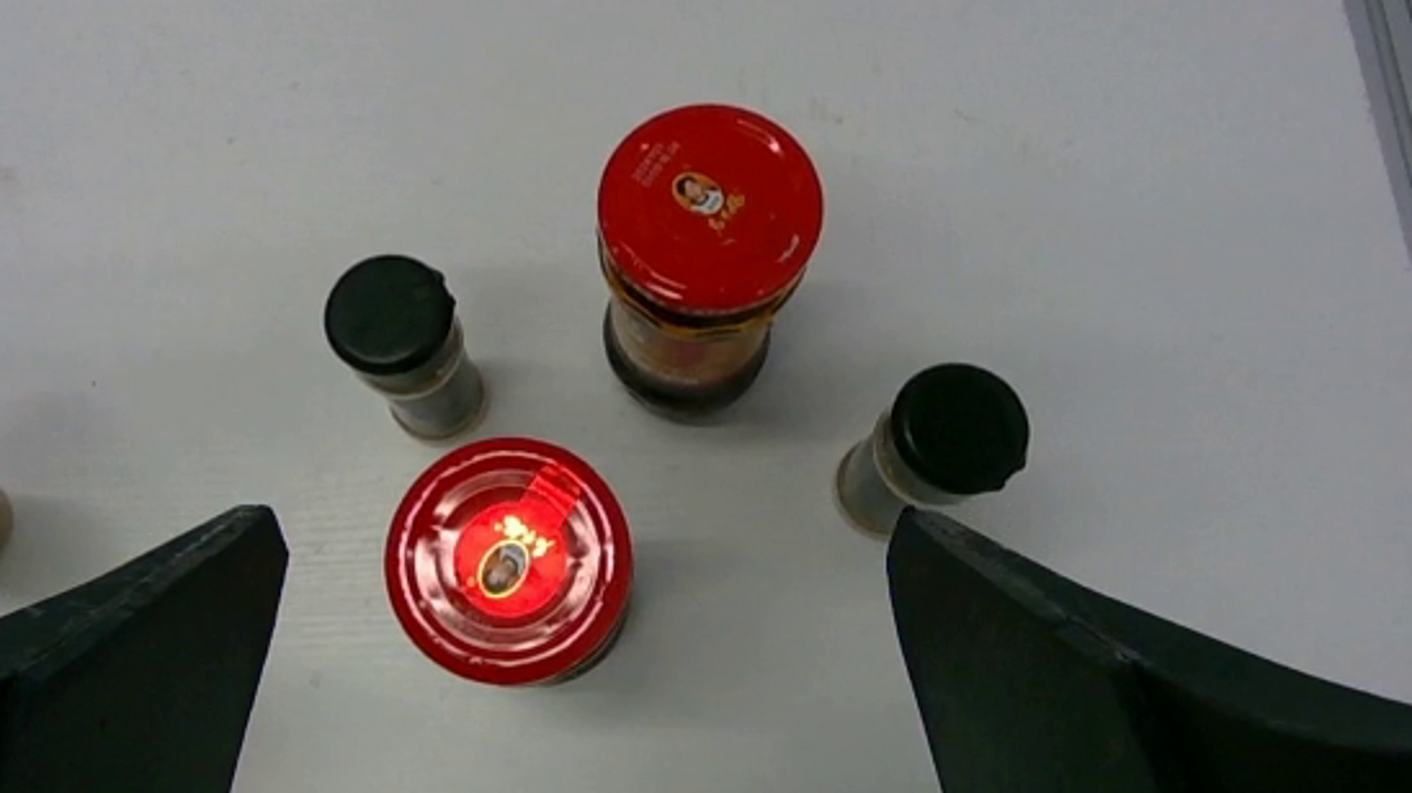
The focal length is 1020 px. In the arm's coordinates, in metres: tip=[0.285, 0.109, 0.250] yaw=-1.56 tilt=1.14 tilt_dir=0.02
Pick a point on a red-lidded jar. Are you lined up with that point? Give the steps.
Red-lidded jar: pixel (511, 544)
Spot straight below the gripper: (602, 598)
Offset right in the picture ≈ -0.024 m
Offset up in the picture ≈ 0.013 m
Picture right, in the arm's axes = (cos(yaw), sin(yaw)) = (cos(-1.56), sin(-1.56)) = (0.011, -1.000)
Picture up, in the arm's axes = (-sin(yaw), cos(yaw)) = (1.000, 0.011)
Move = offset right × picture right + offset up × picture up = -0.024 × (0.011, -1.000) + 0.013 × (1.000, 0.011) = (0.013, 0.024) m
New position = tip + move = (0.285, 0.109) + (0.013, 0.024) = (0.298, 0.133) m
Length of the move = √(0.013² + 0.024²) = 0.027 m
Lined up (within 0.02 m)? 0.027 ≥ 0.02, so no
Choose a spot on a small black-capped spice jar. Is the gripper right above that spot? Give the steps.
Small black-capped spice jar: pixel (390, 312)
Spot straight below the gripper: (602, 598)
Offset right in the picture ≈ -0.066 m
Offset up in the picture ≈ 0.091 m
Picture right, in the arm's axes = (cos(yaw), sin(yaw)) = (cos(-1.56), sin(-1.56)) = (0.011, -1.000)
Picture up, in the arm's axes = (-sin(yaw), cos(yaw)) = (1.000, 0.011)
Move = offset right × picture right + offset up × picture up = -0.066 × (0.011, -1.000) + 0.091 × (1.000, 0.011) = (0.090, 0.067) m
New position = tip + move = (0.285, 0.109) + (0.090, 0.067) = (0.375, 0.176) m
Length of the move = √(0.090² + 0.067²) = 0.112 m
Lined up (within 0.02 m)? 0.112 ≥ 0.02, so no
